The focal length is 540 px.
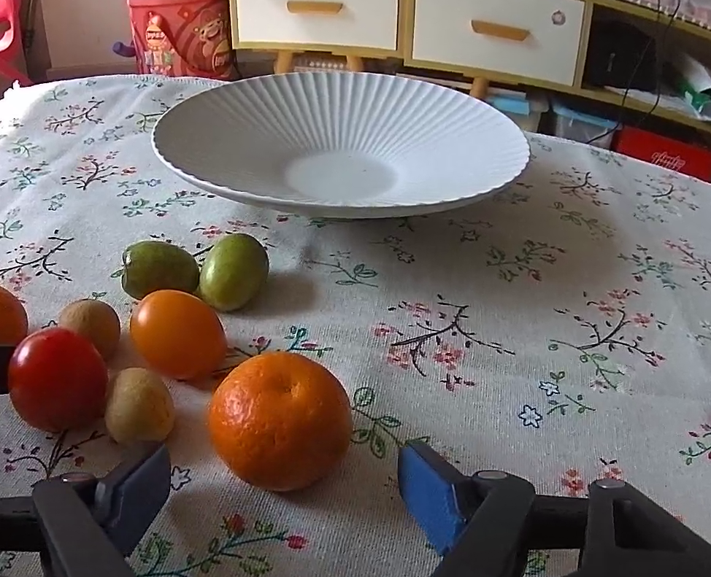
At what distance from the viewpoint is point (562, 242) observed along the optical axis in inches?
11.47

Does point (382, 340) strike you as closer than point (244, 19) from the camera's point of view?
Yes

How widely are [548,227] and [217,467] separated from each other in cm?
23.2

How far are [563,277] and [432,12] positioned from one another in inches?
37.38

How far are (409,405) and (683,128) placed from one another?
129.6cm

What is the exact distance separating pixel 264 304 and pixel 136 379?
0.072 meters

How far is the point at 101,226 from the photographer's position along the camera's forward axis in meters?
0.263

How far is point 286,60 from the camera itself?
1.172 metres

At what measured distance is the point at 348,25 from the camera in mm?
1075

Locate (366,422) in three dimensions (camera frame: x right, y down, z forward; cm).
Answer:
(0.4, 4.5, 17.9)

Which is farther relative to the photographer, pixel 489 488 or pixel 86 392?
pixel 86 392

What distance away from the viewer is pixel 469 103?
33.8cm

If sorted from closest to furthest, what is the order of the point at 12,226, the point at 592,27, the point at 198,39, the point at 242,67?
the point at 12,226 < the point at 592,27 < the point at 198,39 < the point at 242,67

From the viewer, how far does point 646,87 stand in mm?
1052

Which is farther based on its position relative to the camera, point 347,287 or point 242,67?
point 242,67

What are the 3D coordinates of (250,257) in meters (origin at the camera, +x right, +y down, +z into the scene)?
(-0.043, -0.013, 0.218)

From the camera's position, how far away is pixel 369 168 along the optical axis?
325mm

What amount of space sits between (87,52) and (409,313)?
1673 mm

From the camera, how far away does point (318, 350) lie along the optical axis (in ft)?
0.666

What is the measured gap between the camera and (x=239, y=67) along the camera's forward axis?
1.316m

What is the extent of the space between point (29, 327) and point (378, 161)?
0.222 meters

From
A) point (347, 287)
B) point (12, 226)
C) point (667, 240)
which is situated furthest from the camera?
point (667, 240)

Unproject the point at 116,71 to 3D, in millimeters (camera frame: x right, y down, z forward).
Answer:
(-709, -683, 1457)
